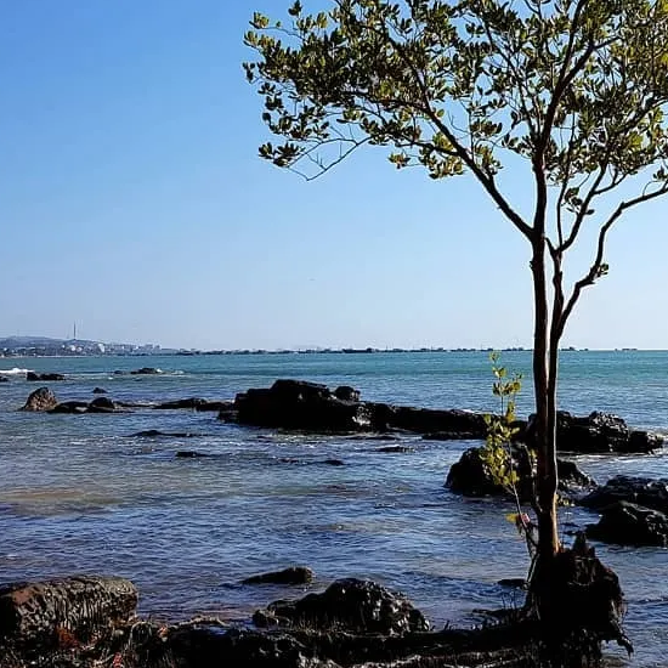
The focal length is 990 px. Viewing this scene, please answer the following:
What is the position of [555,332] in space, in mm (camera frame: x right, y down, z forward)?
(2117, -39, 9725)

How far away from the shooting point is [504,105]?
9.89 metres

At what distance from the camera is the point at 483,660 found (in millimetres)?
9128

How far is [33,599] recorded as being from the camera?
921cm

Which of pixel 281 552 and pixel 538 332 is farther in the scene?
pixel 281 552

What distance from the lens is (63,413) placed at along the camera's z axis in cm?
4939

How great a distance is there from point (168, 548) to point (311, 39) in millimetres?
8598

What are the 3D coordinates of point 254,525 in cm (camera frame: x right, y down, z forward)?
(-144, 336, 1807)

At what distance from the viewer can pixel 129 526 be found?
17.0 metres

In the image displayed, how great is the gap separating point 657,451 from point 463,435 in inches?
307

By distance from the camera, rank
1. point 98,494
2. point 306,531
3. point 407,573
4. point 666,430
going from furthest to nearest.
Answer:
1. point 666,430
2. point 98,494
3. point 306,531
4. point 407,573

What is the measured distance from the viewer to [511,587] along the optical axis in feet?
42.5

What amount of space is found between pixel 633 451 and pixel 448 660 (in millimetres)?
27960

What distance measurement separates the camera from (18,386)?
7808 centimetres

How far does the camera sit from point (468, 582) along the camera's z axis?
44.1ft

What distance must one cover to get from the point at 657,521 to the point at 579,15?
10.5m

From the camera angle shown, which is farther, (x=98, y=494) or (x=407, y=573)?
(x=98, y=494)

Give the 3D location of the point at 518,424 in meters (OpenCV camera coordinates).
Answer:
(1.79, 0.86, 9.98)

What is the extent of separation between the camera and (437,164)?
10.2 meters

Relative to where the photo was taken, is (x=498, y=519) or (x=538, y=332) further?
(x=498, y=519)

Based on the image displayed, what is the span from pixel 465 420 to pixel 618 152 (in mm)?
33986

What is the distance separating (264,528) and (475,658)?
8.96 metres

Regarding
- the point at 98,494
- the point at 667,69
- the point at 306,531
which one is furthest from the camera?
the point at 98,494
